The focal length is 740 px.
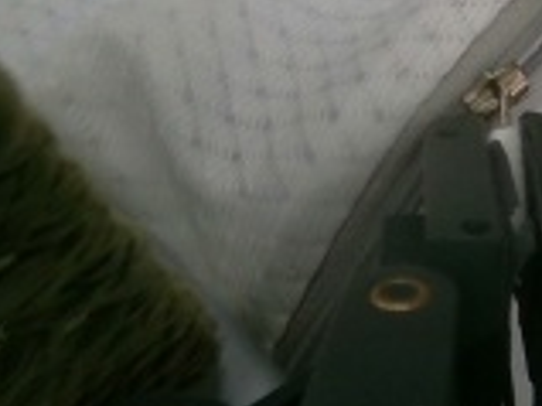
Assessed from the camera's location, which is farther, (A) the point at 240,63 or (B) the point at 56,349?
(A) the point at 240,63

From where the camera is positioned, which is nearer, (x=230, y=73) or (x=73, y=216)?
(x=73, y=216)

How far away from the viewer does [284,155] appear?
0.385ft

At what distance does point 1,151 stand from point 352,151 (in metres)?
0.067

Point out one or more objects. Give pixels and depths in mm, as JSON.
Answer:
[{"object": "brass zipper slider", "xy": [495, 93], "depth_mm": 116}]

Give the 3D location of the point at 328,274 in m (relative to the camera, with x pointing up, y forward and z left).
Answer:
(-0.011, 0.119, -0.009)

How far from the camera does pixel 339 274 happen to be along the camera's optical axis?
4.63 inches

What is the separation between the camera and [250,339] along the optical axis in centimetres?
12.5

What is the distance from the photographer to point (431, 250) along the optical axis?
0.077 m

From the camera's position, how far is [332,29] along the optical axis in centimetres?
13.1

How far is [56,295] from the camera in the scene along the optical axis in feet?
0.242

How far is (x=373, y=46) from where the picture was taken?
127mm

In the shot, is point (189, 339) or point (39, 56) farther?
point (39, 56)

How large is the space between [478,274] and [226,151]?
0.054m

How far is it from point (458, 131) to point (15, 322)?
6.0 centimetres

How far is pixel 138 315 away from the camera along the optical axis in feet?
0.299

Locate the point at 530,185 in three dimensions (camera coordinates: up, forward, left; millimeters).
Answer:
(2, 89, -32)

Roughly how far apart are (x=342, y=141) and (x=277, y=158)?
1.1 centimetres
